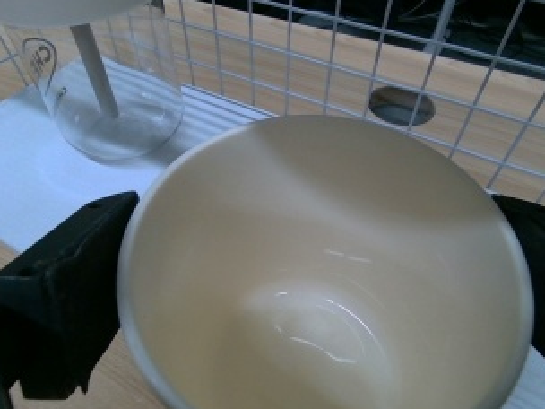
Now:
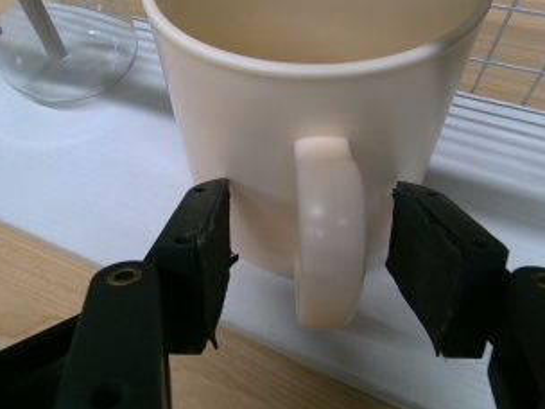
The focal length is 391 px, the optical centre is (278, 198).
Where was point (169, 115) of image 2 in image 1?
hidden
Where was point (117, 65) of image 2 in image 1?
[162, 127]
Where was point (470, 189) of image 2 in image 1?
hidden
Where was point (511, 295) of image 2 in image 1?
on the gripper
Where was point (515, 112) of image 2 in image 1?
hidden
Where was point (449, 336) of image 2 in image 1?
out of view
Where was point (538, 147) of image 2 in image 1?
out of view
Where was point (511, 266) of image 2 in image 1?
hidden
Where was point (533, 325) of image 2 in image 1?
on the gripper
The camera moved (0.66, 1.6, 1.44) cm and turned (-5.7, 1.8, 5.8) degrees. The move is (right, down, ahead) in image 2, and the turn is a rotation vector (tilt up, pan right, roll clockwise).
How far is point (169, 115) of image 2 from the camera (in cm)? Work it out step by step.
Same point in image 1: hidden, so can't triangulate
Estimated depth ≈ 19.5 cm
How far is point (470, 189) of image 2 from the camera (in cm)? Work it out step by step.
Same point in image 1: hidden, so can't triangulate
Estimated depth ≈ 16.5 cm
